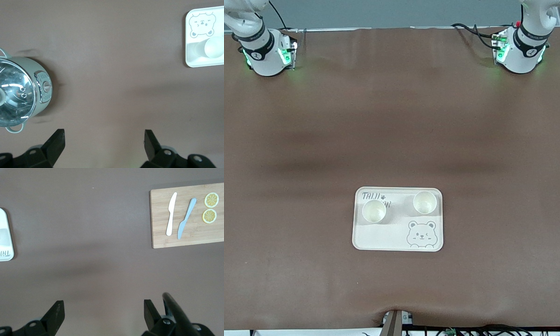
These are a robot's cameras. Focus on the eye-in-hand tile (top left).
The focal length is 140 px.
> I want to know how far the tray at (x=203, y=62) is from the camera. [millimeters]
555 millimeters.
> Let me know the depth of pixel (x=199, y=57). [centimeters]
55.2 centimeters.
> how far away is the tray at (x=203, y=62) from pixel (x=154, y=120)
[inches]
12.6 inches.
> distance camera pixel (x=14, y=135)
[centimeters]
63.3 centimeters.
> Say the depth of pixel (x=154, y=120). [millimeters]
608 millimeters.
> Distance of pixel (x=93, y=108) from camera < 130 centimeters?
Yes.
